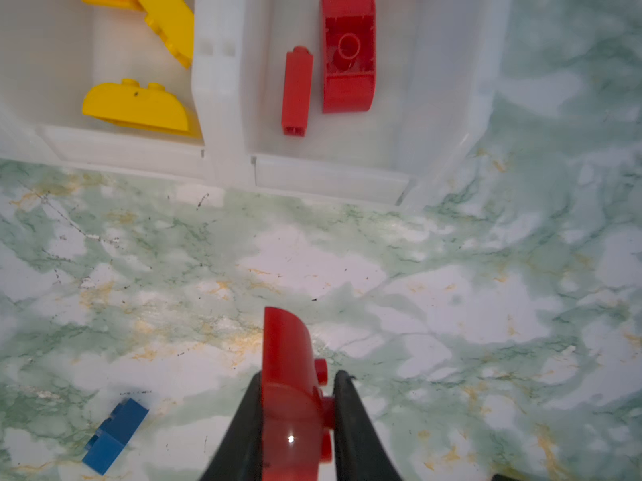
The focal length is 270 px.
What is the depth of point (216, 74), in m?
0.114
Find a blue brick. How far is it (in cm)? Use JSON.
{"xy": [114, 433], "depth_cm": 19.9}
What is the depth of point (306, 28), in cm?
18.1
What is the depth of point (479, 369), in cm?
22.0
